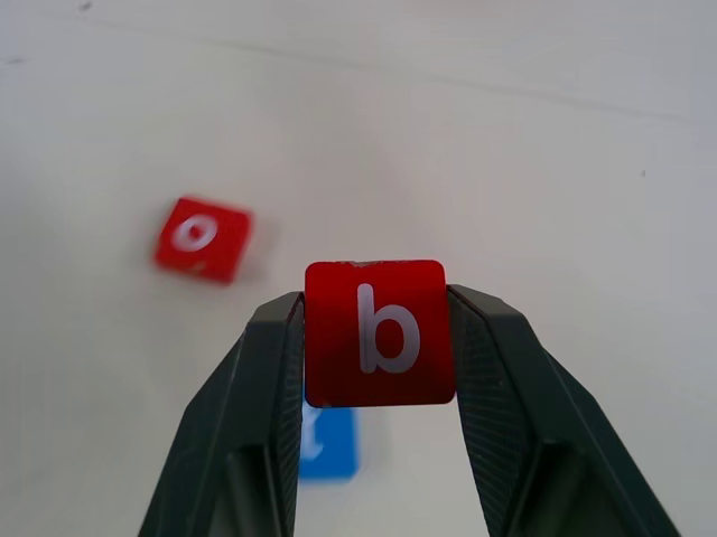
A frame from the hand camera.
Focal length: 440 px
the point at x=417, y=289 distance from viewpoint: 99 mm
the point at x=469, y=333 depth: 85 mm
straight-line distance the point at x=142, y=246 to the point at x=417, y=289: 129 mm
